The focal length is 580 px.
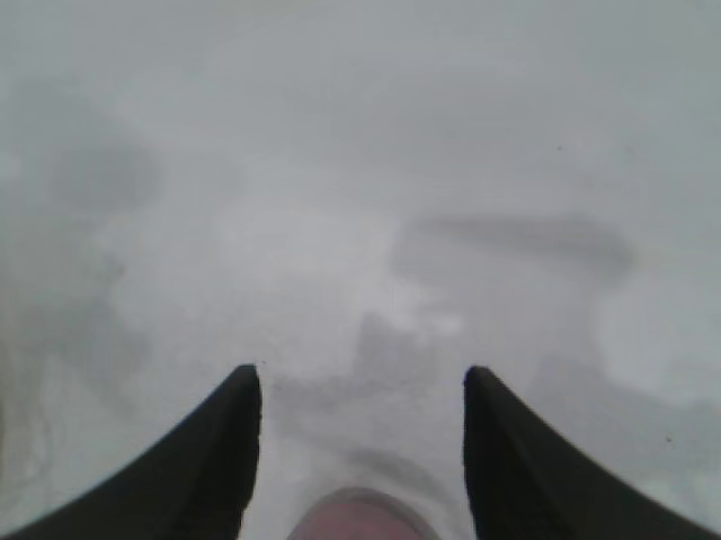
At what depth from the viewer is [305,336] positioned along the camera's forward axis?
0.756 feet

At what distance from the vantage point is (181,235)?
248mm

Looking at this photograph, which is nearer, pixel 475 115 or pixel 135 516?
pixel 135 516

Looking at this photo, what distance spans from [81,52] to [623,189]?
0.796 ft

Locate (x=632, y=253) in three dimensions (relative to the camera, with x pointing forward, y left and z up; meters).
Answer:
(0.206, -0.095, 0.001)

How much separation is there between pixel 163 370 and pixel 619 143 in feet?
0.654

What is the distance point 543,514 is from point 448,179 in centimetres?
16.1

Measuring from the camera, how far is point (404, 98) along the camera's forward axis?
0.231 metres

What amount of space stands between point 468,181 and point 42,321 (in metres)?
0.195

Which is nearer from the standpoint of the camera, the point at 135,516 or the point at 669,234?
the point at 135,516

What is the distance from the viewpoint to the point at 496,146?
8.68 inches

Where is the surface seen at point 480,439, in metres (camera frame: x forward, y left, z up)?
(0.107, -0.021, -0.033)

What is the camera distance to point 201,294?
24.3 cm

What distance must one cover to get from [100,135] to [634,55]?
22.4 cm

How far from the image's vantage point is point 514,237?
216mm

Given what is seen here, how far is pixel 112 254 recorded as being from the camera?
0.254 m

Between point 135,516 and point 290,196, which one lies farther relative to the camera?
point 290,196

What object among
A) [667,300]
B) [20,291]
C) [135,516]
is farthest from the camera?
[20,291]

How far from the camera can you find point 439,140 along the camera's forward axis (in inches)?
8.90

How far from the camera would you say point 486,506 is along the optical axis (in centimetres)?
10.4

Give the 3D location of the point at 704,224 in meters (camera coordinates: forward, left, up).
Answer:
(0.201, -0.117, 0.012)

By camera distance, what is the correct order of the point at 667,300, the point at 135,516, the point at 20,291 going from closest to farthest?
1. the point at 135,516
2. the point at 667,300
3. the point at 20,291

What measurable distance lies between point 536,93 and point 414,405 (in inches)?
4.98
